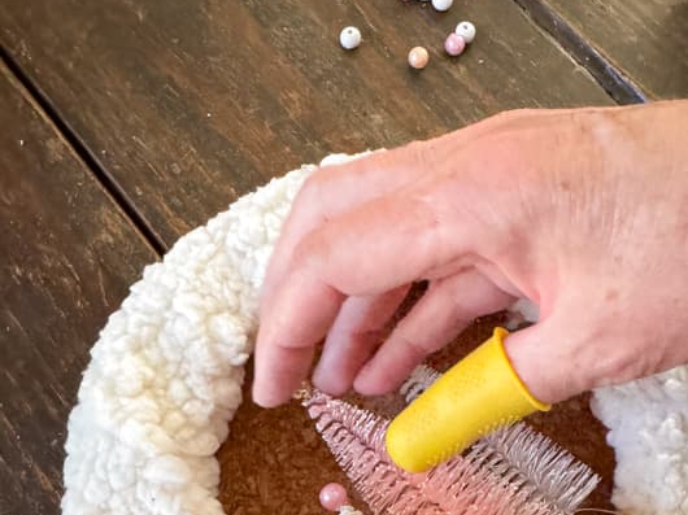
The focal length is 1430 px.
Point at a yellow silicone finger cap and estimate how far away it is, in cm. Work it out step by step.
Position in the image: (461, 407)
Opposite edges: (391, 458), (514, 370)
Size in pixels = √((514 − 391)² + (458 − 370)²) = 151 px
True size ≈ 3.7 cm
Depth = focal length × true size / size in pixels = 1430 × 3.7 / 151 = 35.0 cm
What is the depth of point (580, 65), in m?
0.48
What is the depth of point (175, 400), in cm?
39.9
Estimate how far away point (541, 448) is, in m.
0.41
